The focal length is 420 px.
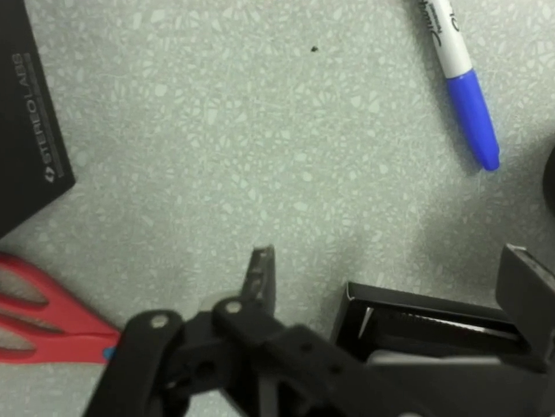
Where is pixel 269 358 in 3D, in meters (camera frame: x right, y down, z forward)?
(-0.002, 0.032, 0.092)

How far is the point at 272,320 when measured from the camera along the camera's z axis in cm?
10.9

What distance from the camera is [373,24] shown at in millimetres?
190

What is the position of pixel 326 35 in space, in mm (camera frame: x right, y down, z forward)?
(23, -78, 192)

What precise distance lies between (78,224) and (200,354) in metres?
0.150

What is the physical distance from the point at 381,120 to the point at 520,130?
7.0 centimetres

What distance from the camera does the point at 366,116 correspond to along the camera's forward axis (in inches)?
8.08

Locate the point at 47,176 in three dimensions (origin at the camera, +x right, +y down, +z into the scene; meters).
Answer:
(-0.104, -0.014, 0.199)

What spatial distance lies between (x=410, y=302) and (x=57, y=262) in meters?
0.197

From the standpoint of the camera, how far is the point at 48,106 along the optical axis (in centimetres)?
20.3

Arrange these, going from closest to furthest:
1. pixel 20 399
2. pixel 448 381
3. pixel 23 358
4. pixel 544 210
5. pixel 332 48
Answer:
pixel 448 381, pixel 332 48, pixel 544 210, pixel 23 358, pixel 20 399

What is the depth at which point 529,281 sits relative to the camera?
0.134 meters

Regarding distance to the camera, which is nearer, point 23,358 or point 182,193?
point 182,193

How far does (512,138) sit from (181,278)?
0.191 meters

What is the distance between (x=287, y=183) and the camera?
0.220 metres

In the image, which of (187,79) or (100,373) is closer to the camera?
(187,79)

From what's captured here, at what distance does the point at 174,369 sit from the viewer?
104mm

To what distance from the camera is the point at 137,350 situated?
9.9 centimetres

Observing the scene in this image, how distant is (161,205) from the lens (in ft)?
0.745

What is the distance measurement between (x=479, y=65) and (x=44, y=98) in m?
0.202

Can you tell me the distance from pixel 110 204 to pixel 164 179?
0.033 m

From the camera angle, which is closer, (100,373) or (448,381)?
(448,381)

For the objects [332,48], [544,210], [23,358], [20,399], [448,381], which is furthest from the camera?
[20,399]
